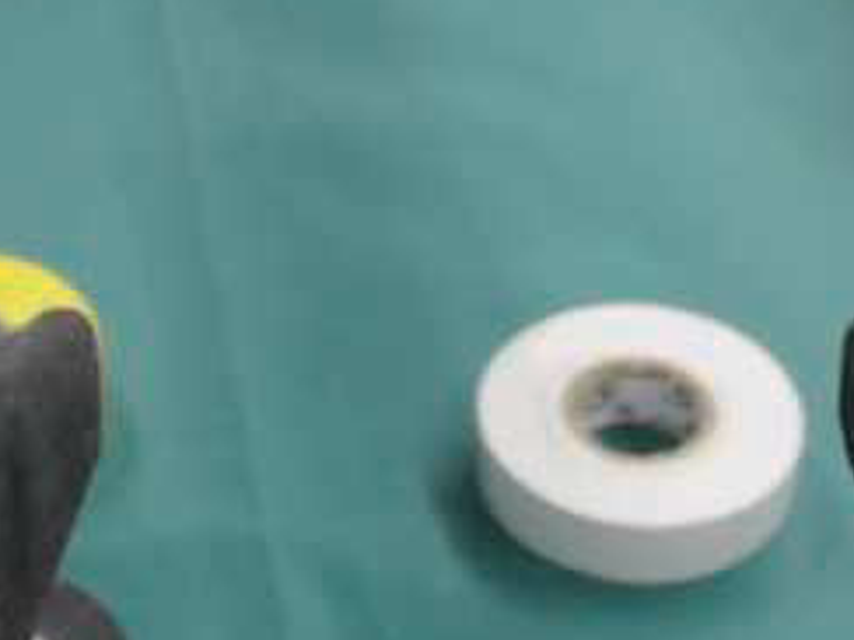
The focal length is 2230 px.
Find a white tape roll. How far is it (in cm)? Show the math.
Pixel: (642, 431)
Opposite edges: (477, 444), (803, 444)
Size in pixels = 803 − 477 = 326 px
Physical size ≈ 7.5 cm
Distance = focal length × physical size ÷ size in pixels = 2230 × 7.5 ÷ 326 = 51.3 cm
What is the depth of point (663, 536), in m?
0.493
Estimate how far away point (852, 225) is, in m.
0.607
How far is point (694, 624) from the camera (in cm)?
49.3
